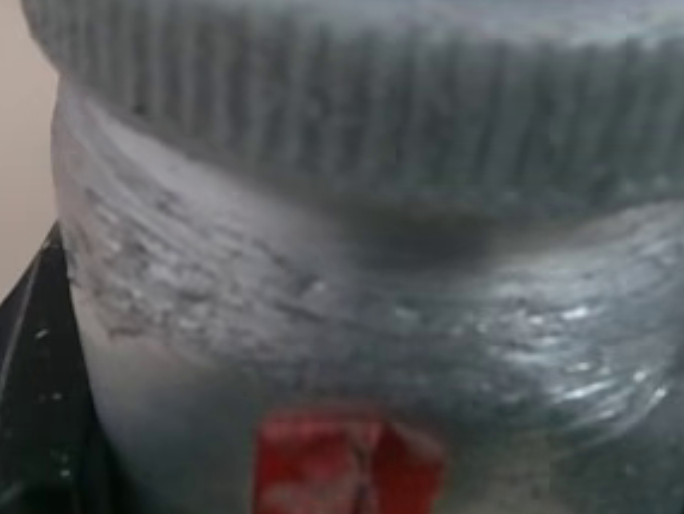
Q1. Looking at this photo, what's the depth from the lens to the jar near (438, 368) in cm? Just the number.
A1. 5.5

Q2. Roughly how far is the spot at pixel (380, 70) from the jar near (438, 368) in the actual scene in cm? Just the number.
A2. 1.7

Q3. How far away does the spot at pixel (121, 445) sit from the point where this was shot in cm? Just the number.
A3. 6.3

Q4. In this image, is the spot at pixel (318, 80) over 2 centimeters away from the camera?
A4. yes

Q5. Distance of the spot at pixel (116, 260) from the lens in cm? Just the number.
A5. 5.6

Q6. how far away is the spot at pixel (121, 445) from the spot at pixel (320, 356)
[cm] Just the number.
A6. 1.7

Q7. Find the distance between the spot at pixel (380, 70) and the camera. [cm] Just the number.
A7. 5.0

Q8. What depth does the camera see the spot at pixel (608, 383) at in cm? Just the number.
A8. 5.7

